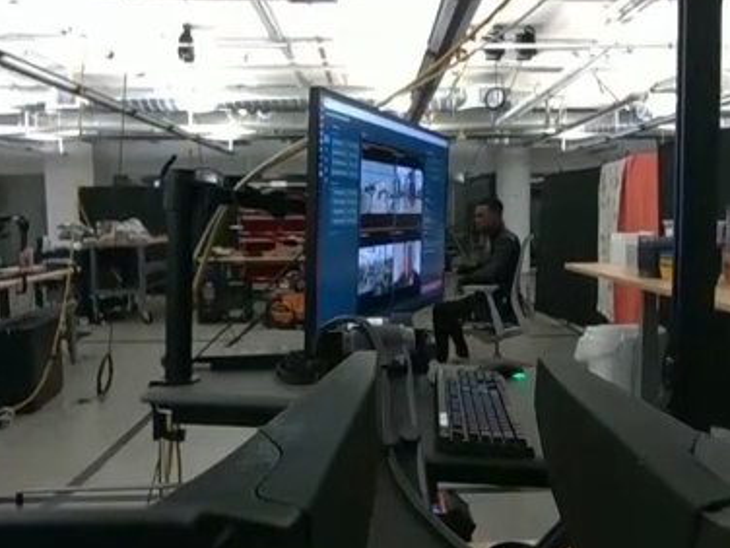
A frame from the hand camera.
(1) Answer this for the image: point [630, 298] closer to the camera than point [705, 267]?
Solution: No
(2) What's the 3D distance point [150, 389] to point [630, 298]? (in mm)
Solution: My estimate is 3165 mm.
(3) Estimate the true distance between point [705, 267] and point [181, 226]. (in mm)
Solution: My estimate is 875 mm.
